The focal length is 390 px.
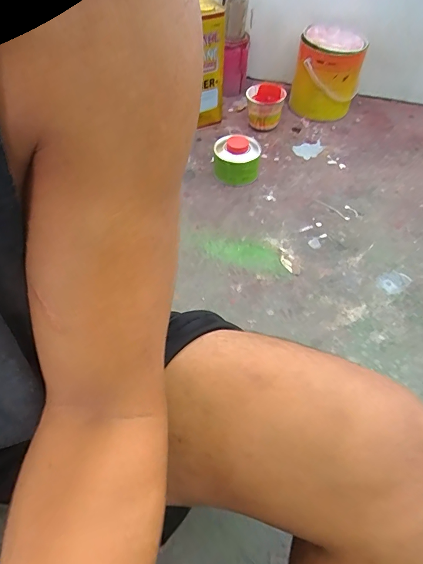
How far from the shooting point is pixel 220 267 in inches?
26.96

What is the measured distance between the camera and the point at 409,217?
0.779 metres

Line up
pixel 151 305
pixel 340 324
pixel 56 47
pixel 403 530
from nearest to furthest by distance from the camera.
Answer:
pixel 56 47 → pixel 151 305 → pixel 403 530 → pixel 340 324

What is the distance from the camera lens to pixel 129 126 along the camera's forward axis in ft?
0.547

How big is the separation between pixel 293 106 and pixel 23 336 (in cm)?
96.3

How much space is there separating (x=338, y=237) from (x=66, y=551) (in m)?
0.667

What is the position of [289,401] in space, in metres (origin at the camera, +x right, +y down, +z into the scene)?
(0.056, 0.086, 0.277)

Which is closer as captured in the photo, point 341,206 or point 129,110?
point 129,110

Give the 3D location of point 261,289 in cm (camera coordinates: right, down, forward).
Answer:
(8.6, 1.3, 66.0)

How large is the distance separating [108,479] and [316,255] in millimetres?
572

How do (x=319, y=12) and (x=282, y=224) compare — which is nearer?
(x=282, y=224)

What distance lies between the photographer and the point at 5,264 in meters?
0.196

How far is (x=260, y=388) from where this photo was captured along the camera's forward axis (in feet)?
0.956

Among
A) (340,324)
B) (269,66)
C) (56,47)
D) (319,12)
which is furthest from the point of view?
(269,66)

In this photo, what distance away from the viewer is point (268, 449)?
0.274 meters

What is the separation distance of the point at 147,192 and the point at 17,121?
6.4 centimetres

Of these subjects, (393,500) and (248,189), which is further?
(248,189)

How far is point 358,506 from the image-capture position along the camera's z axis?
24.6 cm

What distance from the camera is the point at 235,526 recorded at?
1.453ft

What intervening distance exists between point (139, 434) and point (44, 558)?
0.075 metres

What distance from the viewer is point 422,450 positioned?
250 mm

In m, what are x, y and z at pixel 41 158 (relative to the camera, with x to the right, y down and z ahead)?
(-0.072, -0.053, 0.164)

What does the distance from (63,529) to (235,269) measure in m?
0.517
